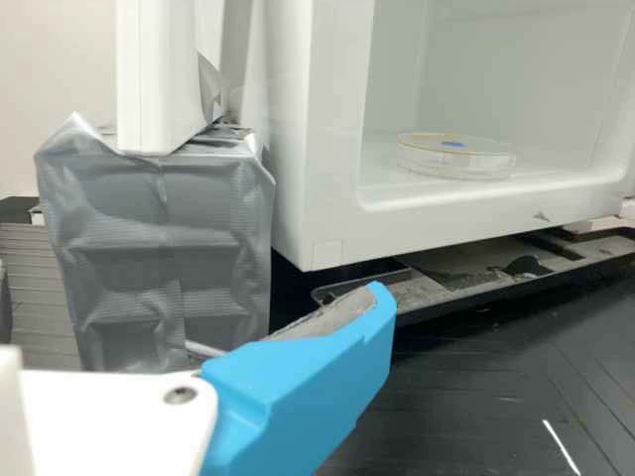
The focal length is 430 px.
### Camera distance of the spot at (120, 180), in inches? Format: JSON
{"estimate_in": 6.6}

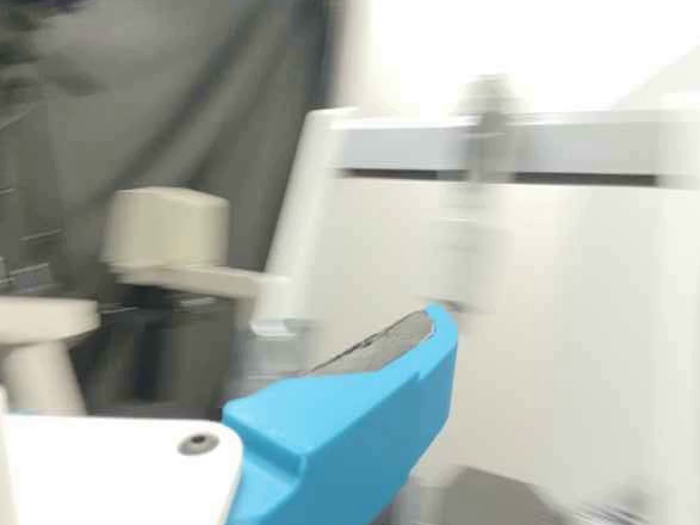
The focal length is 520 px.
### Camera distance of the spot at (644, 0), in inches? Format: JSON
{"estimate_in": 23.3}

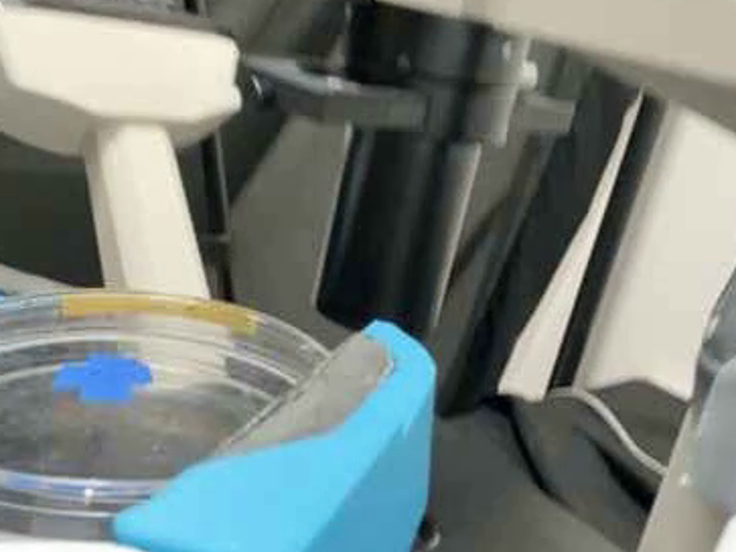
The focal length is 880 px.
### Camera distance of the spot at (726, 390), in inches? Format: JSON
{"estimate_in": 6.8}

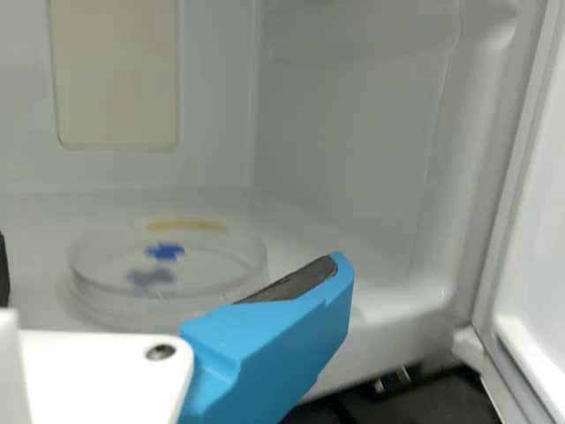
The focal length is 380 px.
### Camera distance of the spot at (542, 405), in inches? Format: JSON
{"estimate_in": 5.5}

